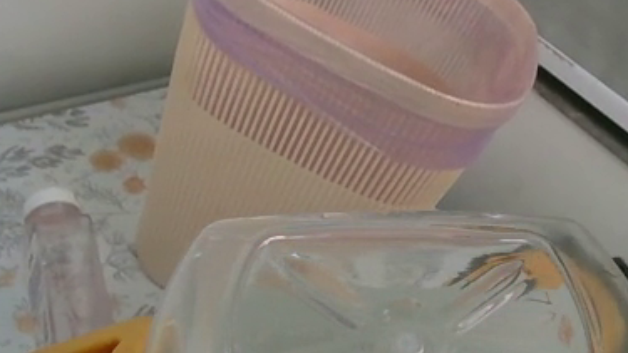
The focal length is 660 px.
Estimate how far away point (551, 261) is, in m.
0.09
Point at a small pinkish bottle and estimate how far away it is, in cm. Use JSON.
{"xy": [71, 301], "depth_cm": 43.9}
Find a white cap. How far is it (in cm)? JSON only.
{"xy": [47, 194], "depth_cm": 51.4}
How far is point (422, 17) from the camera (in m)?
0.61
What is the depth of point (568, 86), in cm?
79.1
